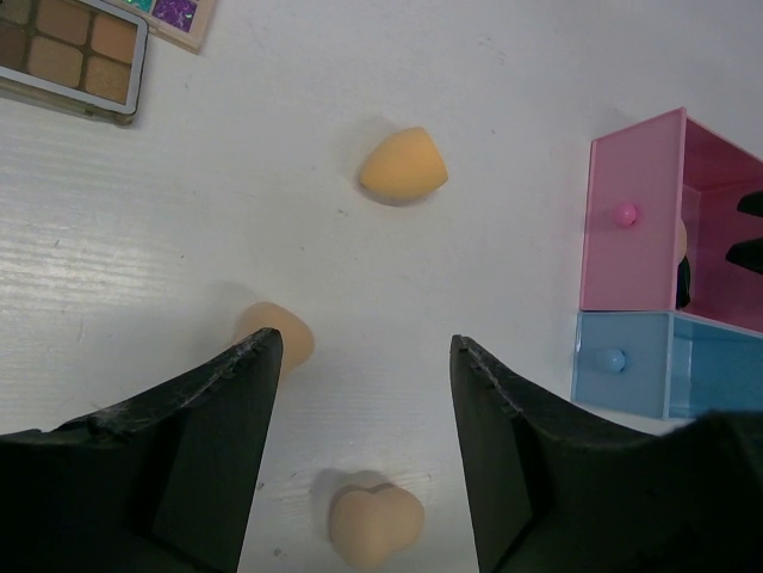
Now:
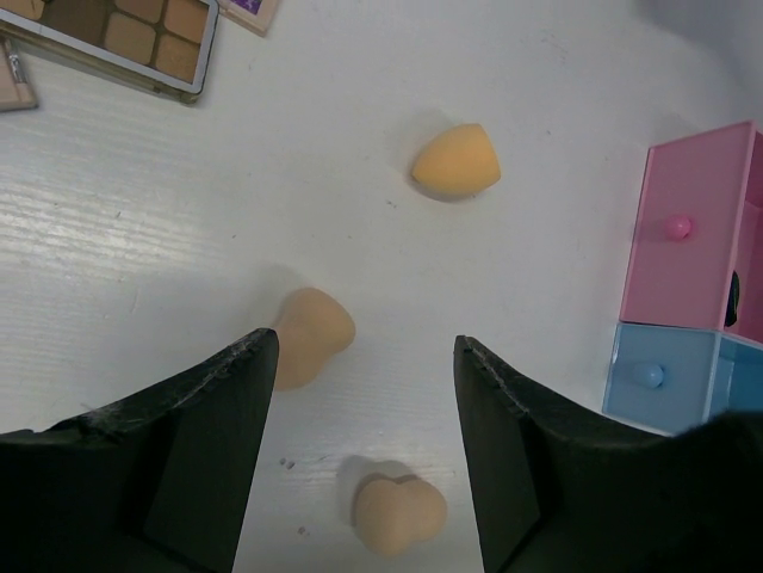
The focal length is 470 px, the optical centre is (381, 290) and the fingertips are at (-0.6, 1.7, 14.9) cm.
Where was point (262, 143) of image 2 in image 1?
[205, 160]
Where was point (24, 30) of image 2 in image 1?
out of view
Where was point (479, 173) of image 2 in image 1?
[427, 176]
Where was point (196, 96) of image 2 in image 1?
[130, 116]
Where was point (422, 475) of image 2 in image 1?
[397, 482]
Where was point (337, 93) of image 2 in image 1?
[278, 106]
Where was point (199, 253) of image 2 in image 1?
[147, 277]
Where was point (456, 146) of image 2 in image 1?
[401, 150]
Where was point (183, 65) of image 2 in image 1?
[114, 86]
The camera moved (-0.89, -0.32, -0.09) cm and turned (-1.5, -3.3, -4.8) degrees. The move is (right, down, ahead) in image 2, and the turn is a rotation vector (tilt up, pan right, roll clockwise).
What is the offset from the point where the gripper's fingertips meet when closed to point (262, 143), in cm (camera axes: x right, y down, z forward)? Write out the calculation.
Match in image 1: (205, 160)
Lens distortion: small, but the shift is too small to rely on once the turn is undone
Estimated depth ≈ 24.8 cm
Right of the camera = (x - centre x) · depth / focal length = (262 - 381) · 24.8 / 470 = -6.3 cm
Down from the camera = (y - centre y) · depth / focal length = (143 - 290) · 24.8 / 470 = -7.8 cm
From the fingertips = (right, down, depth) - fingertips = (-6.3, -7.8, 24.8) - (-0.6, 1.7, 14.9) = (-5.7, -9.5, 9.9) cm
Between the fingers? no
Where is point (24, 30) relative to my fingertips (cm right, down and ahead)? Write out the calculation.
Match in image 1: out of view, so can't triangulate
Estimated depth ≈ 19.1 cm
Right of the camera ≈ -14.7 cm
Down from the camera ≈ -10.7 cm
From the fingertips = (right, down, depth) - fingertips = (-14.7, -10.7, 19.1) - (-0.6, 1.7, 14.9) = (-14.1, -12.4, 4.2) cm
Between the fingers? no
